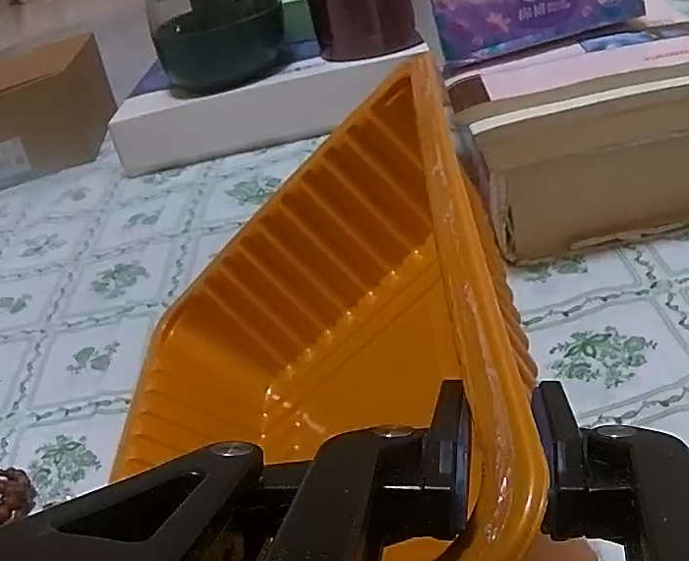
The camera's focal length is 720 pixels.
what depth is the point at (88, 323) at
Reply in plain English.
Along the camera's viewing axis, the point at (88, 323) is 49.5 centimeters out.
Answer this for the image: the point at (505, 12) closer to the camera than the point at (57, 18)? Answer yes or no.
yes
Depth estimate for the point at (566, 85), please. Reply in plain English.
Looking through the camera, the point at (566, 85) is about 37.8 centimeters away.
